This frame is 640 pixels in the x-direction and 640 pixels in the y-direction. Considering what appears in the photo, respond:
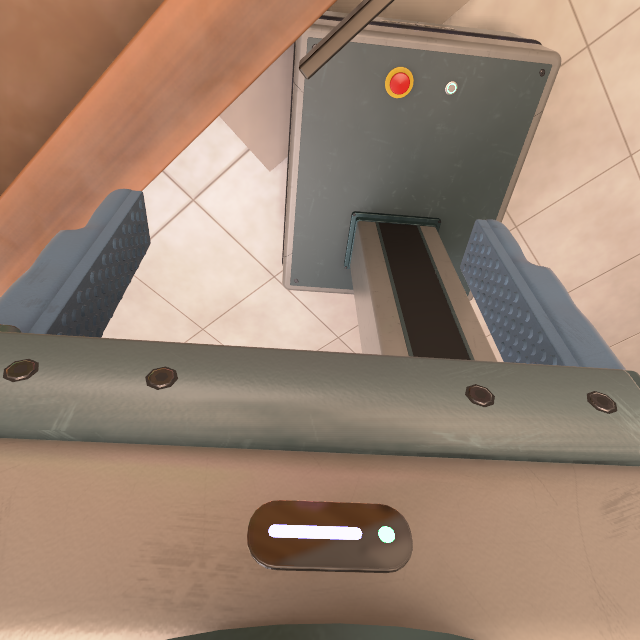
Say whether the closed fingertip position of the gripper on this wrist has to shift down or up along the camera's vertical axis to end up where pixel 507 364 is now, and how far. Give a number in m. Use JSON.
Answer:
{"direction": "down", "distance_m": 0.039}

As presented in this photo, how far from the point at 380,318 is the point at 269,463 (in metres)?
0.62

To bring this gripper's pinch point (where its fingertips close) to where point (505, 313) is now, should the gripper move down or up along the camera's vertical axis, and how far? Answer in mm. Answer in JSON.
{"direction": "down", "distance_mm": 29}

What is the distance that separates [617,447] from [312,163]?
2.783 feet

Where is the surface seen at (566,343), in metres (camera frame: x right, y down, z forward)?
(0.058, 0.006, 0.109)

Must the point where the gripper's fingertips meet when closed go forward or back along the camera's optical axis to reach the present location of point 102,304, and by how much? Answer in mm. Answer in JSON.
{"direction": "back", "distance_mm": 39}

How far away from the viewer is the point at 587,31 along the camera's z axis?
960 mm

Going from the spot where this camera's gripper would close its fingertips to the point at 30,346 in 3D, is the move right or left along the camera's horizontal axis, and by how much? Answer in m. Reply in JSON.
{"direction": "left", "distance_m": 0.043}

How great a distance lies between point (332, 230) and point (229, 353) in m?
0.89

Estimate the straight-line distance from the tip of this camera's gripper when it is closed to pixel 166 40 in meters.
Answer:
0.18

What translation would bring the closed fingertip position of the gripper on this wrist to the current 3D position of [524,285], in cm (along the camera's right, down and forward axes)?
(5.9, 2.1, -3.3)

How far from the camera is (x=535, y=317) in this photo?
117mm

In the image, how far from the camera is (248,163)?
111.9cm

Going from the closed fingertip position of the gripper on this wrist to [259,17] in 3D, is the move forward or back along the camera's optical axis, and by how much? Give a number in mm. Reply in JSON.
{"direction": "forward", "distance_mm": 95}

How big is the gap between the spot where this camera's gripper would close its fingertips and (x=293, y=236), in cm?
80.4

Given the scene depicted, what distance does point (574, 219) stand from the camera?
48.19 inches

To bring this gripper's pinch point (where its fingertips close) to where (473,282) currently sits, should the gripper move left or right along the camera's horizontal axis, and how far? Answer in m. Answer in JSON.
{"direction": "right", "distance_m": 0.054}

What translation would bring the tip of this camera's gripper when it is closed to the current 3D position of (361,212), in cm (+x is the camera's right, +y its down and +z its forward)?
(8.5, -18.2, 75.5)

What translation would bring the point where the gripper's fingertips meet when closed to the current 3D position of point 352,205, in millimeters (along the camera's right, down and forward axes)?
(67, -194, 750)

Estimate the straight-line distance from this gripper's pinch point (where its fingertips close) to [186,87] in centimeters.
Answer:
17.7
